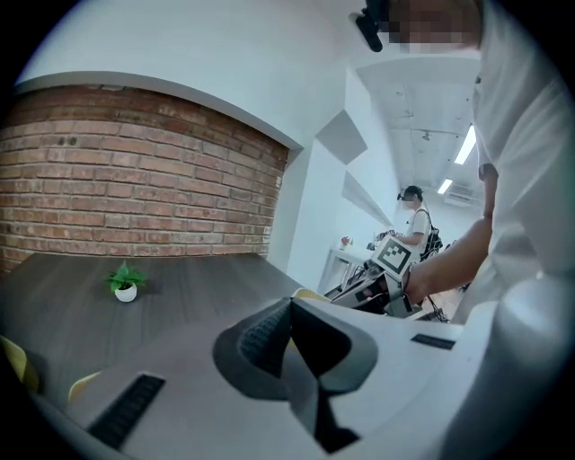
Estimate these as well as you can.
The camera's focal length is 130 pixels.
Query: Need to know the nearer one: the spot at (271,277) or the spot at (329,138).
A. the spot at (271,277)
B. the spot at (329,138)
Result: A. the spot at (271,277)
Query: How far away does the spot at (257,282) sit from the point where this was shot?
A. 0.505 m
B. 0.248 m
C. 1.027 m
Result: A. 0.505 m
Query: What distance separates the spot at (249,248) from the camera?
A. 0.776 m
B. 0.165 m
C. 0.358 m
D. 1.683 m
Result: A. 0.776 m
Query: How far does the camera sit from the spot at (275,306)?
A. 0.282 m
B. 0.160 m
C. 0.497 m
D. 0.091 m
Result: D. 0.091 m
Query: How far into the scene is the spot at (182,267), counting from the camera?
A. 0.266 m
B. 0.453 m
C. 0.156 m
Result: B. 0.453 m
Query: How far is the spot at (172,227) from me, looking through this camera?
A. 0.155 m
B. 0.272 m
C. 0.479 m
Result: C. 0.479 m
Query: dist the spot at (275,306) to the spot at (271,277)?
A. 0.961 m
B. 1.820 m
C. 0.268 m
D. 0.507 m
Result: D. 0.507 m
